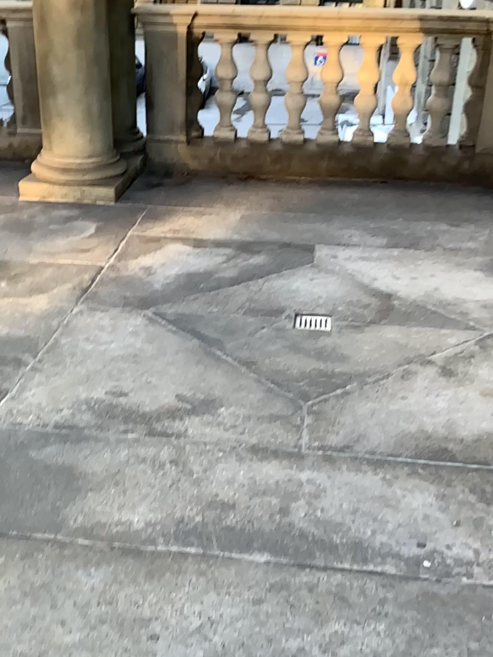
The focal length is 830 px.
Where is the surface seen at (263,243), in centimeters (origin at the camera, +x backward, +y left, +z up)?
(-422, -8, 43)

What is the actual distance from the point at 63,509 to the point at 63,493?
0.07 meters

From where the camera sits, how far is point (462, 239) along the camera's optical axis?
4370 millimetres

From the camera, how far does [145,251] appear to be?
4048 millimetres

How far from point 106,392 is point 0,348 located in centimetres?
53

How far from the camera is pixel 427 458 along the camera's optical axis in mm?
2458

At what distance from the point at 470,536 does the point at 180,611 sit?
776 mm

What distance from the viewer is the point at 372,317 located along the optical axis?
340 centimetres

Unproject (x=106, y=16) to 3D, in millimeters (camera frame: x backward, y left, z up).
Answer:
(-4698, 794, 1767)

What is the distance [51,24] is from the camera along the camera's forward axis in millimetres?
4607

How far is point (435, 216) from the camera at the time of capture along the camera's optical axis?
476cm

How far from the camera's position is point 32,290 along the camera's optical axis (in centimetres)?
356

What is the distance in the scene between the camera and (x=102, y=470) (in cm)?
235

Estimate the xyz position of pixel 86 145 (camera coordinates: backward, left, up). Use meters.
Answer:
(-4.86, 0.94, 1.07)

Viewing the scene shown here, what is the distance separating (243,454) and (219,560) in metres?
0.47

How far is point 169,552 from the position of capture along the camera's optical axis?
2032mm

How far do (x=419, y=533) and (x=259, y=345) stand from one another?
3.83 ft
